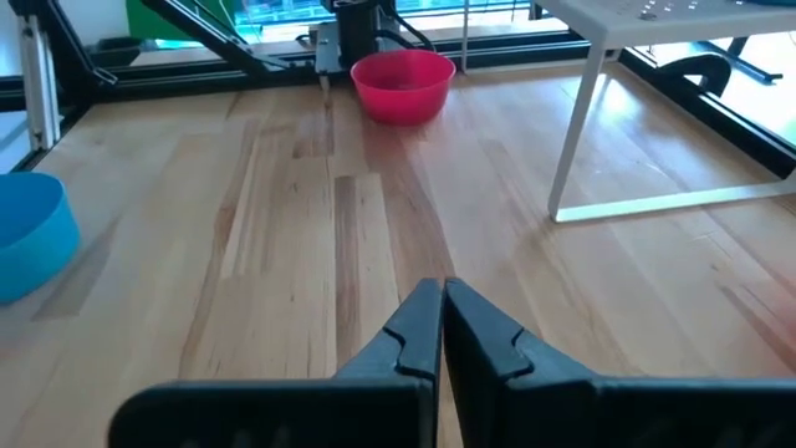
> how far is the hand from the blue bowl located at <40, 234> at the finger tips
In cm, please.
32.5cm
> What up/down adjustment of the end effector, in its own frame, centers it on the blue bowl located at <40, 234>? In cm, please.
5.0cm down
